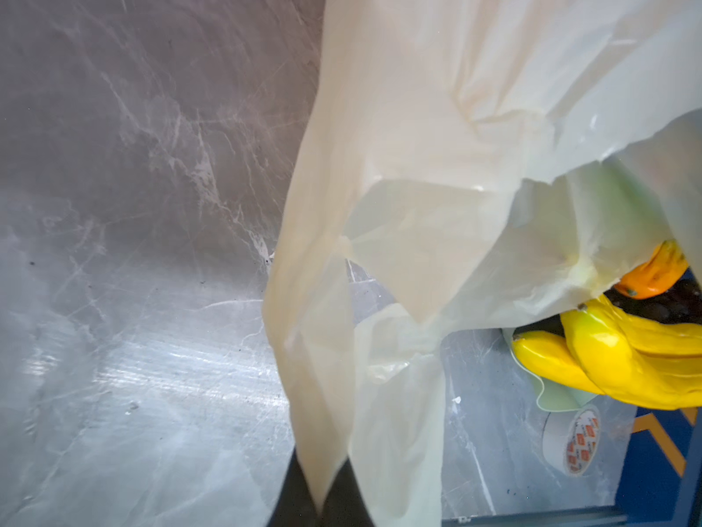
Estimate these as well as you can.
point (291, 97) distance to camera (centimeters): 20.7
direct distance point (234, 208)–point (291, 97) (centimeters): 8.6
camera depth of point (118, 153) (centimeters): 15.7
depth reading for point (136, 113) (centimeters): 16.0
point (144, 23) depth from viewpoint (centimeters): 15.8
deeper object, point (483, 390) vs point (622, 503): point (622, 503)
point (234, 208) depth value (centimeters): 19.3
